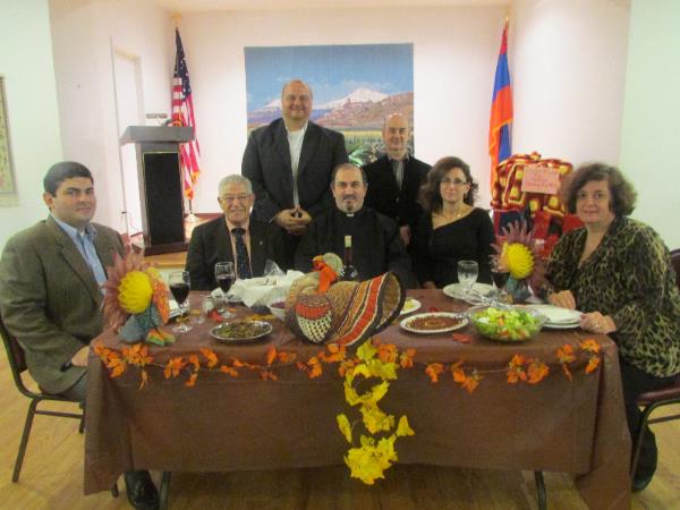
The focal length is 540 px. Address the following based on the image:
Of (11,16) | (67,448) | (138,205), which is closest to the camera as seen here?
(67,448)

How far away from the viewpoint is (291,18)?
6.00 meters

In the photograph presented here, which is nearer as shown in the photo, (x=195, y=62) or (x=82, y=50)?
(x=82, y=50)

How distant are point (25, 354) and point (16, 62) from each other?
2.70 metres

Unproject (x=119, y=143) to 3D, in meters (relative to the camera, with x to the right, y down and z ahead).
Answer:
(-1.99, -1.01, 4.85)

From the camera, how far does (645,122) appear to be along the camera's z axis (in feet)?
11.5

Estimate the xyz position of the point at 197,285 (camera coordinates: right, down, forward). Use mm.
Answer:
(-707, 149, 2674)

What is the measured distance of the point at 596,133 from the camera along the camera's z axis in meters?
3.90

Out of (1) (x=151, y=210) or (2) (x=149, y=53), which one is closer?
(1) (x=151, y=210)

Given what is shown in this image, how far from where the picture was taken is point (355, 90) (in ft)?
20.2

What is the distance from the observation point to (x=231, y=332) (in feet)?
5.72

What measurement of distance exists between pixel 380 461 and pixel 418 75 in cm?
520

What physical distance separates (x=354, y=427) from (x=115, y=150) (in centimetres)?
395

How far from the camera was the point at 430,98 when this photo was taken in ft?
20.2

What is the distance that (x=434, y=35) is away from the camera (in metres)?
6.00

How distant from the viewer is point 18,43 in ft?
12.6

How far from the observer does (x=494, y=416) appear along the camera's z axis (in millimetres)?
1729

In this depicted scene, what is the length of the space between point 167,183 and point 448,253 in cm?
272

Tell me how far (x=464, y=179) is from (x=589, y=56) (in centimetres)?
197

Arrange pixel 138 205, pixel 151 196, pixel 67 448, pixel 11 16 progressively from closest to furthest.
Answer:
pixel 67 448 → pixel 11 16 → pixel 151 196 → pixel 138 205

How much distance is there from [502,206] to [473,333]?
263 centimetres

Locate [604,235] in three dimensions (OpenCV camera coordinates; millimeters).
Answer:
(1032, -77, 2098)

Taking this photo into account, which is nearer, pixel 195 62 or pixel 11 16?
pixel 11 16
